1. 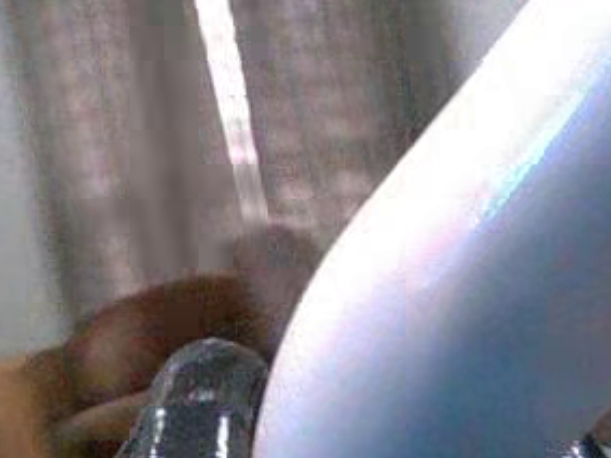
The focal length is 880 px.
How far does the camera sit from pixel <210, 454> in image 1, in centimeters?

6.5 cm

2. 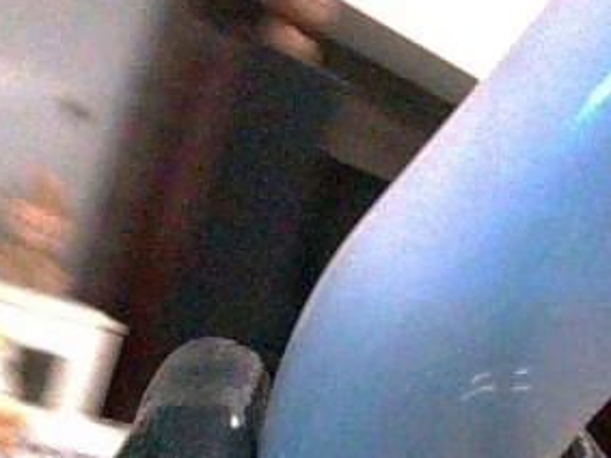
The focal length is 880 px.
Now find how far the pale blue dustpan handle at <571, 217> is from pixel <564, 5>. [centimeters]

1.7 cm

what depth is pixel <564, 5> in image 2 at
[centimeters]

6.5 cm

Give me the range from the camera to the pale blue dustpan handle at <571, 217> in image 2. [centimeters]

5.9 cm

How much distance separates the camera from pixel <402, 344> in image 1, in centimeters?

6.0 cm

